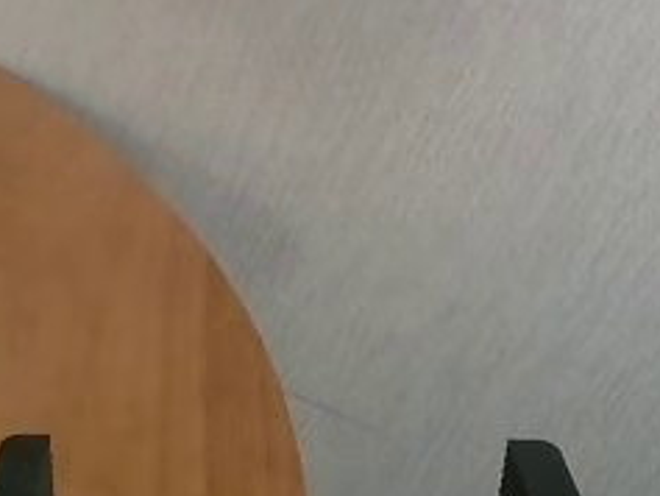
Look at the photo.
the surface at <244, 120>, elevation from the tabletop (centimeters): 2.6
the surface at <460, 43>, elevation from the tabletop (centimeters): 10.8
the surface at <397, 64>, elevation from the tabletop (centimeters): 8.6
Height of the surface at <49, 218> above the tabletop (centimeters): 0.0
